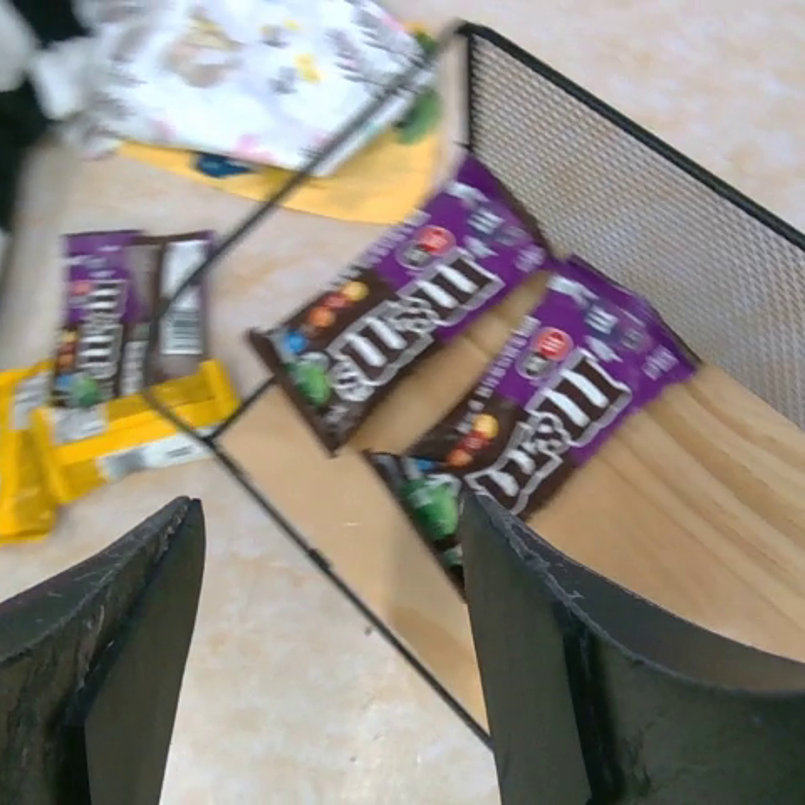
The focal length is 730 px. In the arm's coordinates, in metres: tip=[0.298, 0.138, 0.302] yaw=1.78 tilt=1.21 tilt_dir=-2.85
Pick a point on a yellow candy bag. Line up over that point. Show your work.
Yellow candy bag: pixel (17, 503)
Spot straight below the gripper: (406, 574)
Gap right in the image ≈ -0.264 m
Gap up in the image ≈ 0.064 m
Image right, in the arm's axes = (cos(yaw), sin(yaw)) = (cos(1.78), sin(1.78)) = (-0.208, 0.978)
Image up, in the arm's axes = (-sin(yaw), cos(yaw)) = (-0.978, -0.208)
Move = gap right × image right + gap up × image up = -0.264 × (-0.208, 0.978) + 0.064 × (-0.978, -0.208) = (-0.008, -0.272) m
New position = tip + move = (0.298, 0.138) + (-0.008, -0.272) = (0.290, -0.134) m
Length of the move = √((-0.008)² + (-0.272)²) = 0.272 m
Lined up before the move (within 0.02 m)? 0.272 ≥ 0.02, so no
